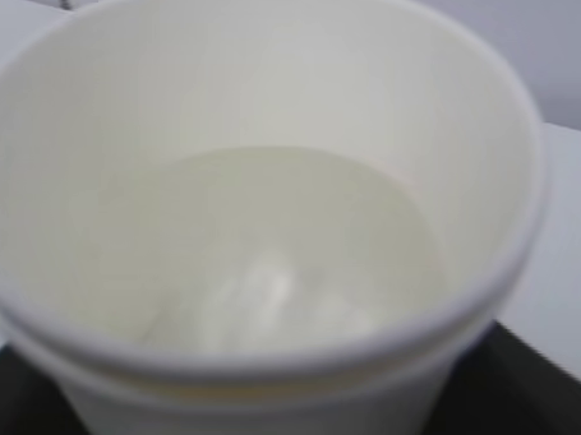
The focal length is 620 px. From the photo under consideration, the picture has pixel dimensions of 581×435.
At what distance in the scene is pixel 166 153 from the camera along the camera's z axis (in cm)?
12.1

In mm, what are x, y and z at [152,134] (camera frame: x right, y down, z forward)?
(-26, -16, 116)

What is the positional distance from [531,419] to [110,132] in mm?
78

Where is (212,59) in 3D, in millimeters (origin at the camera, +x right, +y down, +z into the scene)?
(-14, -29, 115)

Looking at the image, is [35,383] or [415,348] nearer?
[35,383]

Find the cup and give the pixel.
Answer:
(248, 232)

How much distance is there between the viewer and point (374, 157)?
0.120 metres

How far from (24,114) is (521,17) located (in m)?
0.266

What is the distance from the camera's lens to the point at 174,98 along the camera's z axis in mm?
115

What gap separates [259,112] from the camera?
0.123 meters

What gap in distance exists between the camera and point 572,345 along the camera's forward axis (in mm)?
219

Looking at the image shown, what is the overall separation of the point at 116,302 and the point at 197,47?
0.054 m

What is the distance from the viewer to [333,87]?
117 mm

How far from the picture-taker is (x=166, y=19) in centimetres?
10.8

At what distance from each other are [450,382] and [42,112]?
0.075 meters

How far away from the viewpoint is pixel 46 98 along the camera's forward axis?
0.307 feet

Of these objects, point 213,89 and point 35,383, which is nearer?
point 35,383
